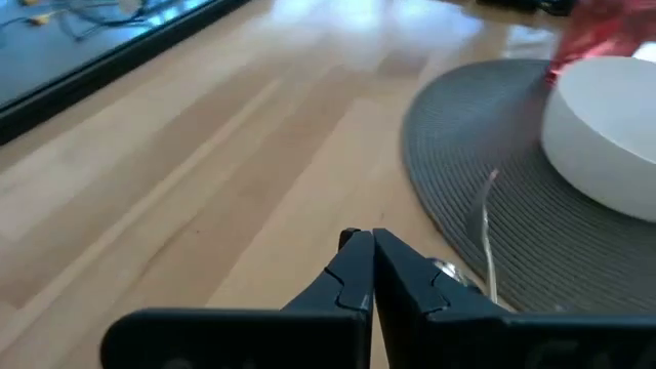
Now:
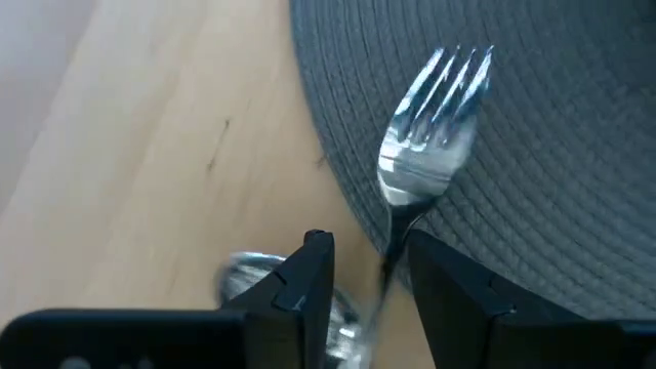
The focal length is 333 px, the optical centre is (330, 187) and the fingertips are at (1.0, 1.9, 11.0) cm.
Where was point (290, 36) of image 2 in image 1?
[404, 168]
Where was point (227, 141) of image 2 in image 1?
[383, 222]
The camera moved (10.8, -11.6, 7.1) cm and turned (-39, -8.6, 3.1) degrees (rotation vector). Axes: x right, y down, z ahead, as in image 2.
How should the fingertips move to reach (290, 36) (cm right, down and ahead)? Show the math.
Match in image 1: (404, 168)
Lens distortion: small
Without the rotation = (404, 168) rotated by (39, 8.6, -3.1) degrees = (490, -136)
Parallax in x = 490 - 290 = 200 px
Pixels from centre = 490 - 330 = 160 px
Depth = (focal length * move right - pixels from centre * move ahead) / parallax = (333 * 10.8 - 160 * 7.1) / 200 = (3596.4 - 1136) / 200 = 2460.4 / 200 = 12.3 cm
Right of the camera = (x - centre x) * depth / focal length = (290 - 330) * 12.3 / 333 = -1.5 cm
Down from the camera = (y - centre y) * depth / focal length = (36 - 187) * 12.3 / 333 = -5.6 cm
Offset = (right, down, depth) - fingertips = (-1.5, -5.6, 12.3) - (1.0, 1.9, 11.0) = (-2.5, -7.5, 1.3) cm
Would the fingertips close on that exact spot? no
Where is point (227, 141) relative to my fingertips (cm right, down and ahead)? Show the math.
Match in image 1: (383, 222)
Lens distortion: small
Without the rotation = (383, 222) rotated by (39, 8.6, -3.1) degrees = (449, -39)
Parallax in x = 449 - 227 = 222 px
Pixels from centre = 449 - 330 = 119 px
Depth = (focal length * move right - pixels from centre * move ahead) / parallax = (333 * 10.8 - 119 * 7.1) / 222 = (3596.4 - 844.9) / 222 = 2751.5 / 222 = 12.4 cm
Right of the camera = (x - centre x) * depth / focal length = (227 - 330) * 12.4 / 333 = -3.8 cm
Down from the camera = (y - centre y) * depth / focal length = (141 - 187) * 12.4 / 333 = -1.7 cm
Offset = (right, down, depth) - fingertips = (-3.8, -1.7, 12.4) - (1.0, 1.9, 11.0) = (-4.8, -3.6, 1.4) cm
Would the fingertips close on that exact spot? no
